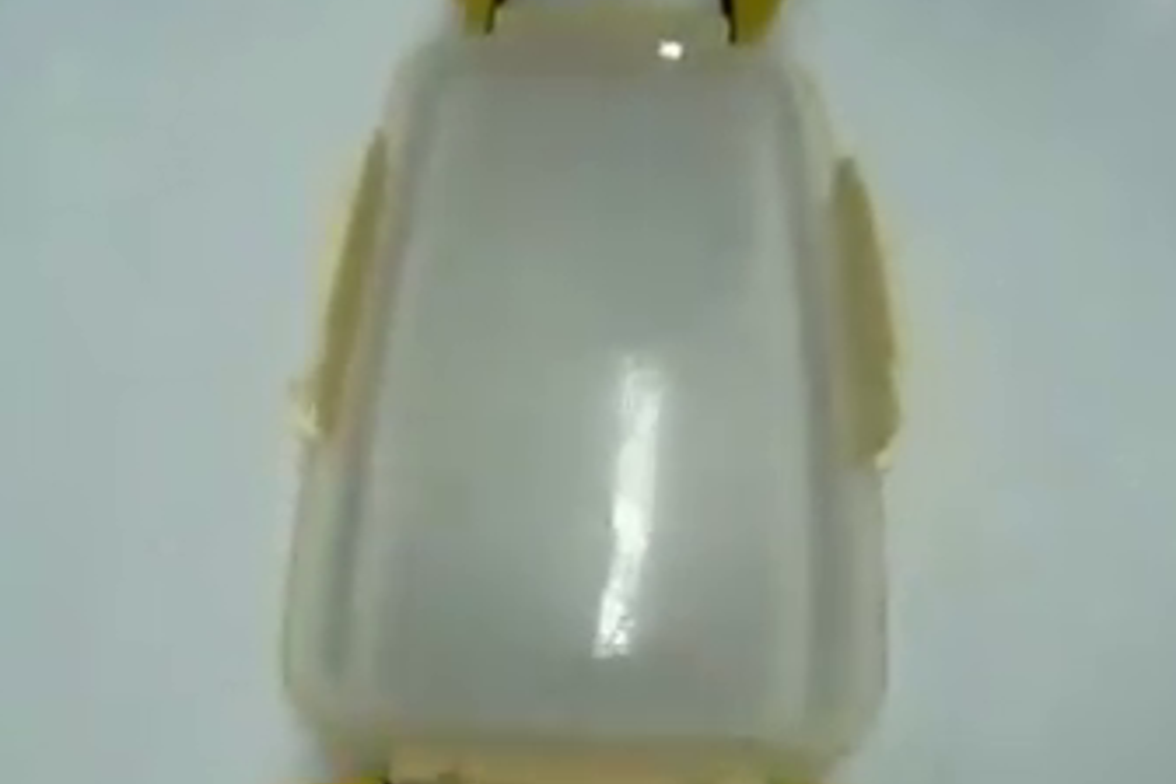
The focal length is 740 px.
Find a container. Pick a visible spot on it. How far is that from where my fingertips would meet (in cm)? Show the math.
Where the fingertips would meet: pixel (565, 732), depth ≈ 12.4 cm
Container: pixel (586, 586), depth ≈ 12.6 cm
Ahead = object depth - fingertip depth = 12.6 - 12.4 = 0.2 cm
Right of the fingertips ≈ 0.4 cm
Down from the fingertips ≈ -2.7 cm
Distance = √(ahead² + right² + down²) = √(0.2² + 0.4² + (-2.7)²) = 2.7 cm
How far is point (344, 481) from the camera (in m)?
0.133
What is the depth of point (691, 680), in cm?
12.0
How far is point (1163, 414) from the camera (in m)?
0.150
